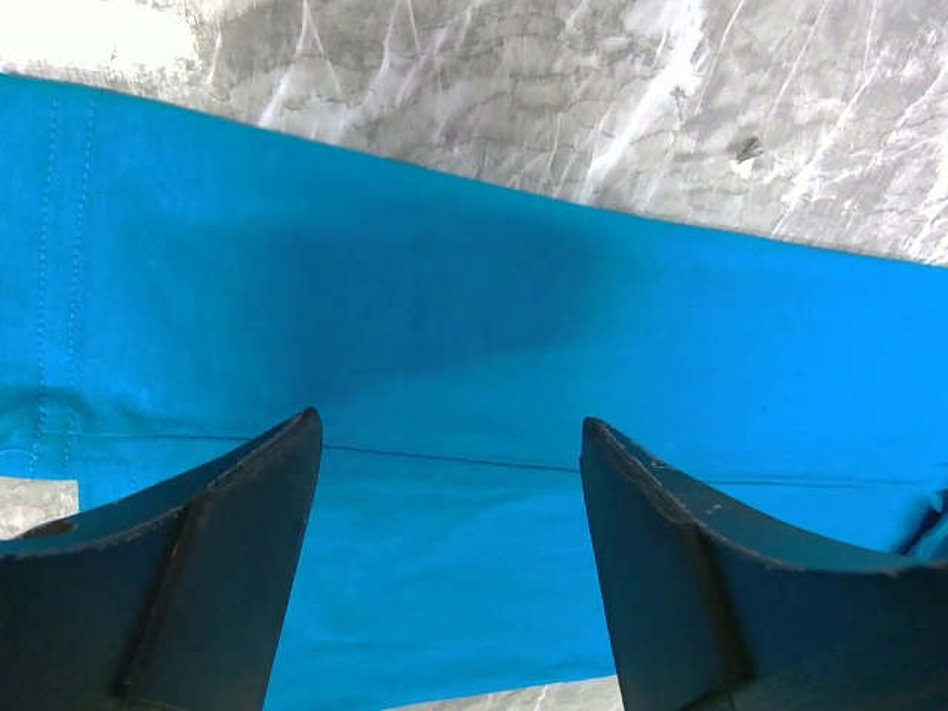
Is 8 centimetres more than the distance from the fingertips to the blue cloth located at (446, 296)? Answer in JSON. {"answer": true}
